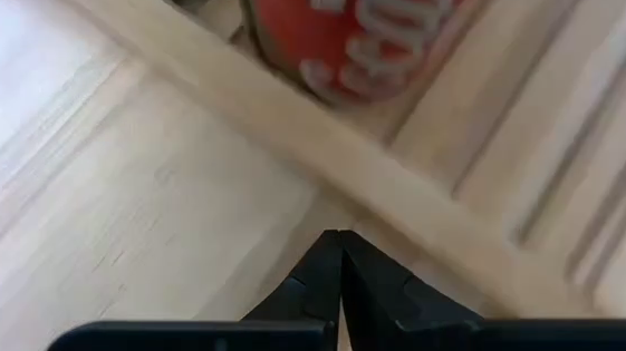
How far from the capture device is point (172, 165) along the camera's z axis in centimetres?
11.8

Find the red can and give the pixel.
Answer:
[367, 31]

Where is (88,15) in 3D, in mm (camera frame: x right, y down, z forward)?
(-79, -56, 126)

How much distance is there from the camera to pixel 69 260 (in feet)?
0.362

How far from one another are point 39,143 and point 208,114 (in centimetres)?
5.6

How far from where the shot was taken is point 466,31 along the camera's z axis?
132 millimetres

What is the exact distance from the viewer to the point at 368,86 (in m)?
0.113

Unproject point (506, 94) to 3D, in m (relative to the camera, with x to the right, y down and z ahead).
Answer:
(0.068, -0.029, 0.128)

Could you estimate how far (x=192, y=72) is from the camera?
12.4 centimetres

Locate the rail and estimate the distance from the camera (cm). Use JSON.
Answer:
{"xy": [317, 137], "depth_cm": 12.2}

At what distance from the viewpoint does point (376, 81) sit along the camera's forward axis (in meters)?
0.111

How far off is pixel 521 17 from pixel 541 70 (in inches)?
0.85

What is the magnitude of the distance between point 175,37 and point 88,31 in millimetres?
31

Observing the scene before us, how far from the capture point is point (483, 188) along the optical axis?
4.78 inches

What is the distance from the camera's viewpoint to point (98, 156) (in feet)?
0.384
